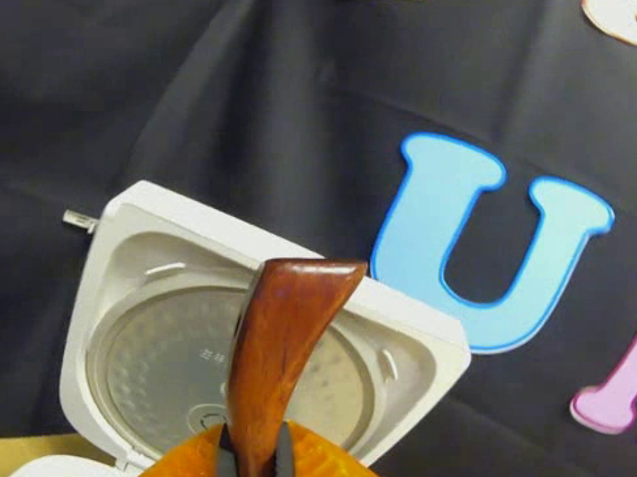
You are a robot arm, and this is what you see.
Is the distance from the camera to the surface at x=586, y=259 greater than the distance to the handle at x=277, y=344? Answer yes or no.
Yes.

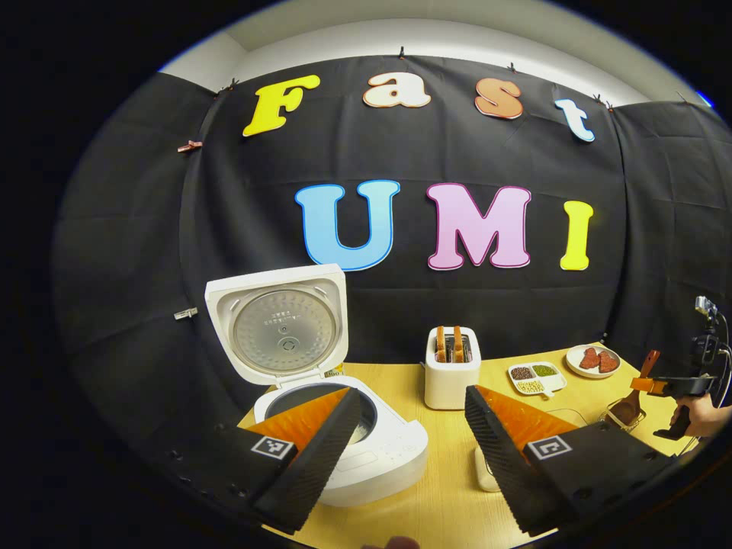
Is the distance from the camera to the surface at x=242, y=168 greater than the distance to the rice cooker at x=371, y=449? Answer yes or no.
Yes.

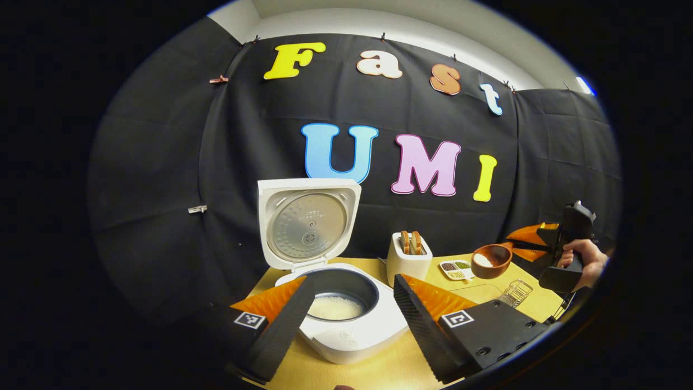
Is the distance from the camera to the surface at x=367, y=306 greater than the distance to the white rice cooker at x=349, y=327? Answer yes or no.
Yes.

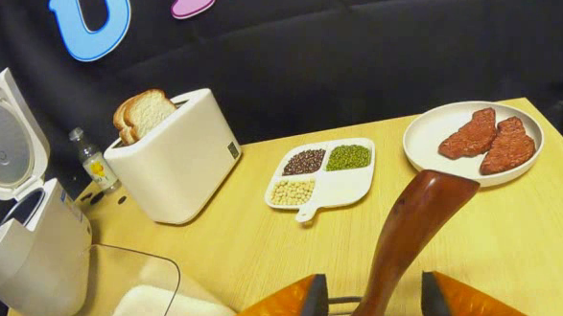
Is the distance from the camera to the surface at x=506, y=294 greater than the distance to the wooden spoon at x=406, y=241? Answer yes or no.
Yes.

